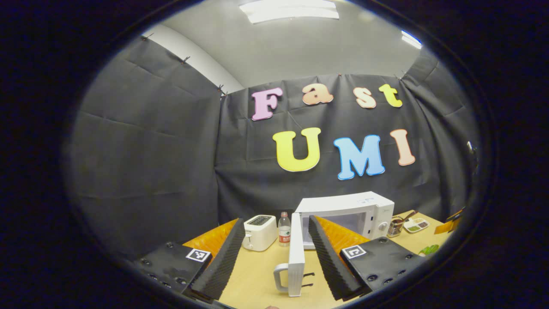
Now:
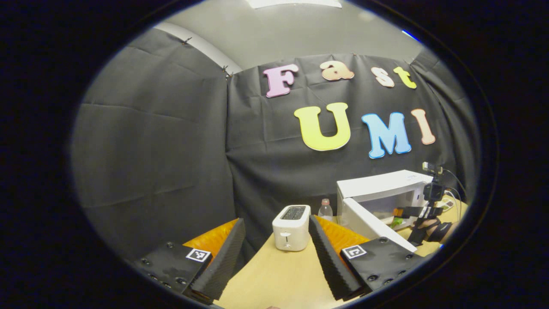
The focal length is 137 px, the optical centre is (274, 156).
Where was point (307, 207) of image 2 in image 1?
[273, 217]
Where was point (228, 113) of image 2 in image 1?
[219, 132]
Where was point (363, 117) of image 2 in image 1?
[336, 141]
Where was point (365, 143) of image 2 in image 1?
[335, 165]
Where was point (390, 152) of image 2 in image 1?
[360, 174]
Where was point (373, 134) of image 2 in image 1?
[344, 158]
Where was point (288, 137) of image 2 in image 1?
[266, 157]
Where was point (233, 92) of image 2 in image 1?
[224, 112]
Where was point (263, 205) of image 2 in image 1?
[242, 214]
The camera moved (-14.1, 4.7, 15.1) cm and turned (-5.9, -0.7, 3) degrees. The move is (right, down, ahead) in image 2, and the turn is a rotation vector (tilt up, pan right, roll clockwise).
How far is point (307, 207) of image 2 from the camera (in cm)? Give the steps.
In image 1: (273, 217)
Lens distortion: too large to triangulate
Depth by eye ~ 60.5 cm
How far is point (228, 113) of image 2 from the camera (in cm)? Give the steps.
In image 1: (219, 132)
Lens distortion: too large to triangulate
Depth by eye ~ 99.8 cm
